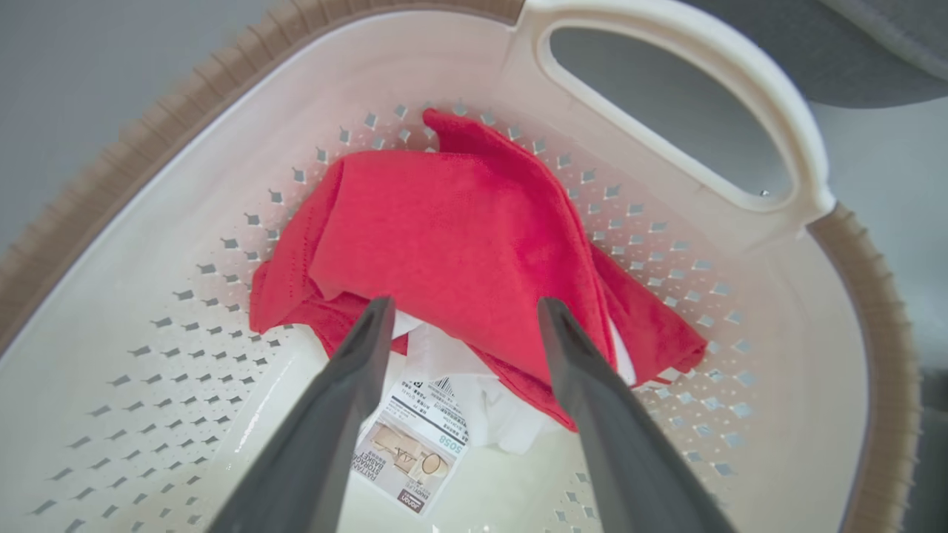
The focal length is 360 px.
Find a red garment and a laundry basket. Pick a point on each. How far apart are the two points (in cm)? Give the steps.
Red garment: pixel (446, 228), depth: about 15.1 cm
Laundry basket: pixel (149, 393), depth: about 16.2 cm
Gap across the image: about 16.0 cm
Depth gap = 16.2 - 15.1 = 1.1 cm
Straight-line distance = sqrt(gap across the image^2 + depth gap^2) = sqrt(16.0^2 + 1.1^2) = 16.0 cm
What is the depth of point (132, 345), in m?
0.139
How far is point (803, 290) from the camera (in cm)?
12.0
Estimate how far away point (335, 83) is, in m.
0.136
